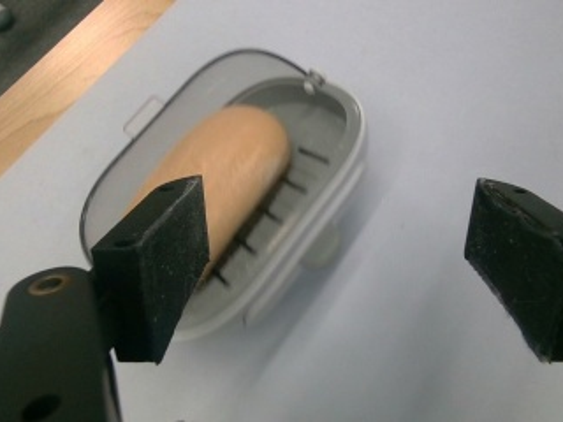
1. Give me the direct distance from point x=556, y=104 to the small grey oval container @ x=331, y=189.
14.8 centimetres.
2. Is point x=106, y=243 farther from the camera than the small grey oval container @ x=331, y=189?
No.
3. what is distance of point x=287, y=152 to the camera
18.0 centimetres.
